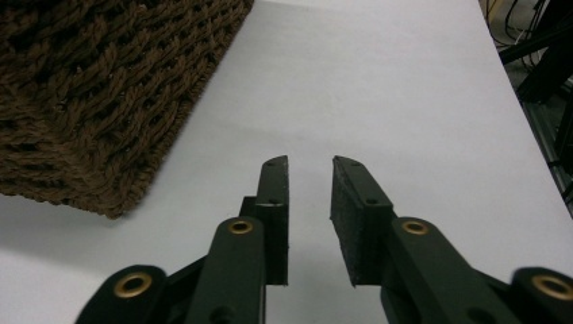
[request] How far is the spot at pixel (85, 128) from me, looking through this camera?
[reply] 0.10 m
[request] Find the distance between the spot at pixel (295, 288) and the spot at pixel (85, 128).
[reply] 0.10 m
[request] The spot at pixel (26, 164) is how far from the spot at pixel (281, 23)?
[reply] 0.22 m
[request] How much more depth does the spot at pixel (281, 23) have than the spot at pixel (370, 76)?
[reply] 0.05 m
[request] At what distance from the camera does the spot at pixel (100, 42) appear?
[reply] 0.11 m
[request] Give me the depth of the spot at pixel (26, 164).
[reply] 0.12 m
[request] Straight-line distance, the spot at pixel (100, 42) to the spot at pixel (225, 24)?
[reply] 0.13 m
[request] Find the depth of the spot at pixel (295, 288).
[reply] 0.12 m
